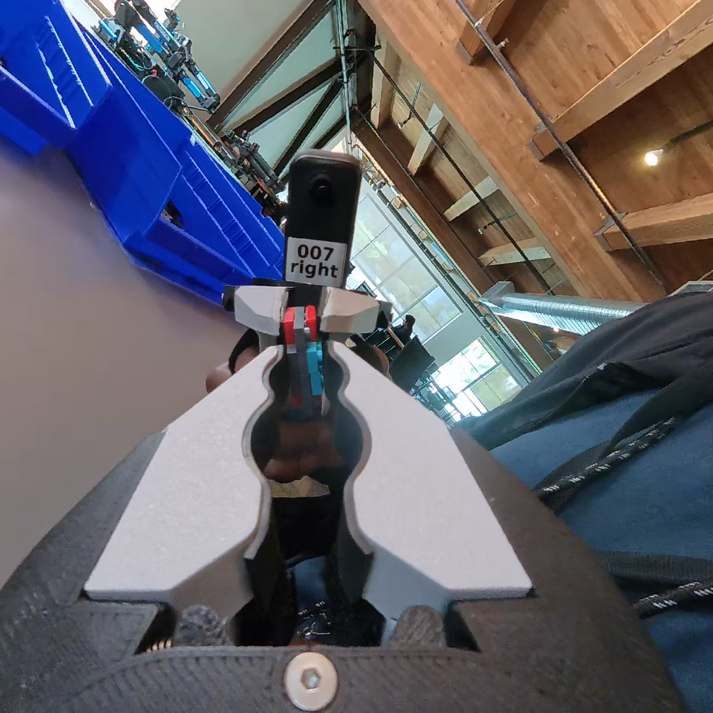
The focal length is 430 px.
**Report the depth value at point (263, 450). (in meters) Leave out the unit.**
0.101

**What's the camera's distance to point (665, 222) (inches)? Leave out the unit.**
155.8

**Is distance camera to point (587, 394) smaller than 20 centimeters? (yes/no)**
No

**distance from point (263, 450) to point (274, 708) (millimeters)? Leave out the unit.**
60

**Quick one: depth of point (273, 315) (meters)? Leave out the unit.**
0.155

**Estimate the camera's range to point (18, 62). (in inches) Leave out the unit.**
19.7

